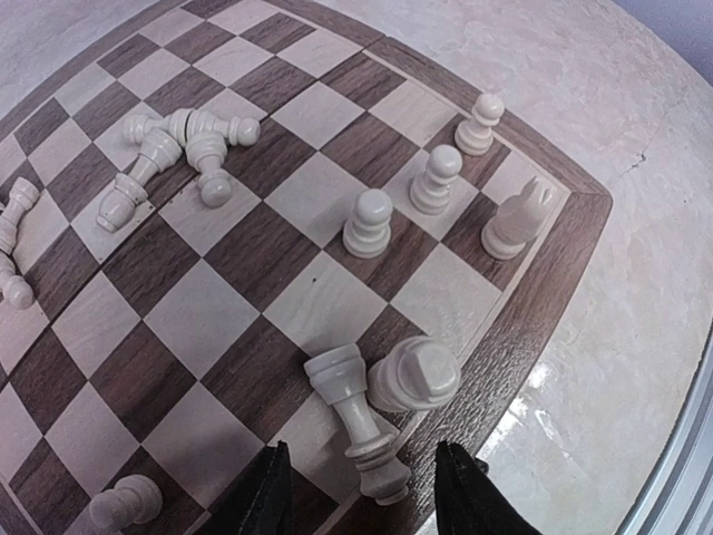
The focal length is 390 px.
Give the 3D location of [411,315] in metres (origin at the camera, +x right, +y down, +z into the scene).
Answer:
(0.018, 0.016, 0.131)

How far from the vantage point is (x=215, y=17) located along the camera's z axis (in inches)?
7.22

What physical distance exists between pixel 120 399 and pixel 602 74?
1.162 ft

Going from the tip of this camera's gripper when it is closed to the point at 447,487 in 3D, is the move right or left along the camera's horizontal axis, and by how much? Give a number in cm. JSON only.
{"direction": "right", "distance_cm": 2.1}

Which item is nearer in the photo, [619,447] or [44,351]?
[44,351]

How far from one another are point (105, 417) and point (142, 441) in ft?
0.053

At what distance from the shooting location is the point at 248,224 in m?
0.138

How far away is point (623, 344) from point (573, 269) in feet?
0.192

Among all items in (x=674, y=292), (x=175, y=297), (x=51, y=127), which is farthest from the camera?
(x=674, y=292)

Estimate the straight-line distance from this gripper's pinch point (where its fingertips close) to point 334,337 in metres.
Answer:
0.044

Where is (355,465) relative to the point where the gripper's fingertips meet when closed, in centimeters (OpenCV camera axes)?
(-0.2, 1.0, 1.8)

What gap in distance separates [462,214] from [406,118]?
5.0 centimetres

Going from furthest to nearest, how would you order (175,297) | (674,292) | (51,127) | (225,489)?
(674,292), (51,127), (175,297), (225,489)

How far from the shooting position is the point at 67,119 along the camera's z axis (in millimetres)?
151

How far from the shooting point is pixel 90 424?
106 mm

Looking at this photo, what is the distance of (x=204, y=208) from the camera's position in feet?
0.454

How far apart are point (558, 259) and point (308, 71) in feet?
0.455

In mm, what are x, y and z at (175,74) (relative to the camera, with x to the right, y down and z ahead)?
(-90, -96, 164)

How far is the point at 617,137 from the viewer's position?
0.694ft

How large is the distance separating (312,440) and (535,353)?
8.3 cm

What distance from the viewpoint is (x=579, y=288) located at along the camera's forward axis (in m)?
0.168

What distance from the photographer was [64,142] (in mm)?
146

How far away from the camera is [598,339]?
0.524 feet

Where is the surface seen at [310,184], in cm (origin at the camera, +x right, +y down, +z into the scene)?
(-1.8, -3.2, 14.6)

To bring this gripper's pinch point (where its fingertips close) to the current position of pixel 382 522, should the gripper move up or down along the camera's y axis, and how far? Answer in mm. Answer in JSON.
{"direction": "down", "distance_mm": 29}

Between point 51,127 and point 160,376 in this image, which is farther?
point 51,127

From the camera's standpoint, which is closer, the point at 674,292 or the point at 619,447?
the point at 619,447
